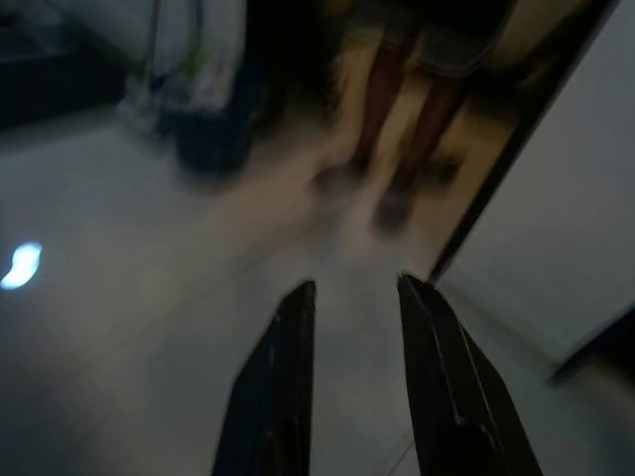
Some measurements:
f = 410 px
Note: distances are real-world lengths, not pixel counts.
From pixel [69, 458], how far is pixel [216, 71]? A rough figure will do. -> 104 centimeters
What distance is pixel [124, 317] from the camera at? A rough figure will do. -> 95 centimeters
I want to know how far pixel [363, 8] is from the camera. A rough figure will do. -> 99 centimeters
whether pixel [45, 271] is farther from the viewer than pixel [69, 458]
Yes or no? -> Yes
